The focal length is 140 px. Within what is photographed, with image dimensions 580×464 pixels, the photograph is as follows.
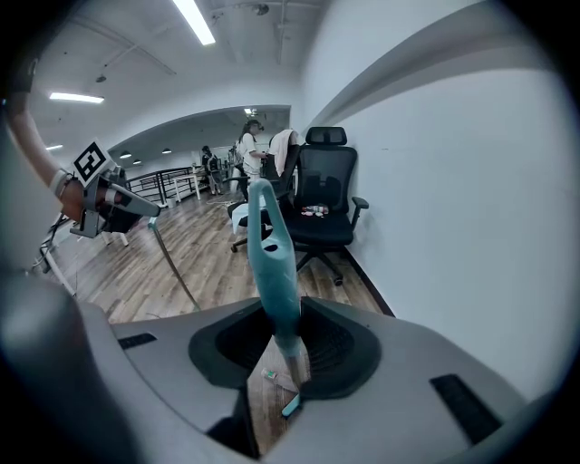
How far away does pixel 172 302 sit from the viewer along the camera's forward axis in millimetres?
782

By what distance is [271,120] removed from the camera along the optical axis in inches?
165.58

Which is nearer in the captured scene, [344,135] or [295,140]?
[344,135]

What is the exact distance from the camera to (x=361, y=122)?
85.4cm

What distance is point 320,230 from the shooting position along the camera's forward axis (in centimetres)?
88.5

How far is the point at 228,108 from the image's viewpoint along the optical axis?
222.8 cm

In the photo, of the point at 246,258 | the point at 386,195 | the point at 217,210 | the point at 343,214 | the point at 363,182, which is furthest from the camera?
the point at 217,210

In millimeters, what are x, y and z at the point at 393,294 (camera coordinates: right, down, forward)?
(653, 399, 680)

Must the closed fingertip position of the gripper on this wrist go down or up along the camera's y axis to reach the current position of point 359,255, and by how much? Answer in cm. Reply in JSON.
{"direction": "down", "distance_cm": 15.7}

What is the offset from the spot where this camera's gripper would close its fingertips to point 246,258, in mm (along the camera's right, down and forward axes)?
(-413, 225, 1201)

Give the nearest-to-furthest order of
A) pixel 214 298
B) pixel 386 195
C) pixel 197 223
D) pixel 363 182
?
pixel 386 195
pixel 214 298
pixel 363 182
pixel 197 223

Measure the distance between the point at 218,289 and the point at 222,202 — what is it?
105.46 inches

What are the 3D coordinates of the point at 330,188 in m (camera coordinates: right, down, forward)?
(0.357, -0.356, 1.111)

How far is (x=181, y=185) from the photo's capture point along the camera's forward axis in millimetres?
3760

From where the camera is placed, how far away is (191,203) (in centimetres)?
321.1

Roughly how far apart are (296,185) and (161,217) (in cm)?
303.3

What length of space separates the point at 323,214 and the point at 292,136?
2.431 ft

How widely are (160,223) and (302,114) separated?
11.330 feet

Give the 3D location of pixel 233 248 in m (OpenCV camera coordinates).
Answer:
(-0.577, 0.190, 1.370)

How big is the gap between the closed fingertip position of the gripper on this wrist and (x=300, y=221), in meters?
0.908

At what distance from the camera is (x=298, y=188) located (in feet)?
3.887

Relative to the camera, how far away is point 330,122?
139.3 centimetres

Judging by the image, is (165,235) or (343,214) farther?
(165,235)

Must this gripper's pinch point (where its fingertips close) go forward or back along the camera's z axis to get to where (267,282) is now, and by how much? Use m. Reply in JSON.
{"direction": "back", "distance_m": 0.035}

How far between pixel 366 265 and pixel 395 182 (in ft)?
2.117

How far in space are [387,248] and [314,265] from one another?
63.3cm

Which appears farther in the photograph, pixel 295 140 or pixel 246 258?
pixel 246 258
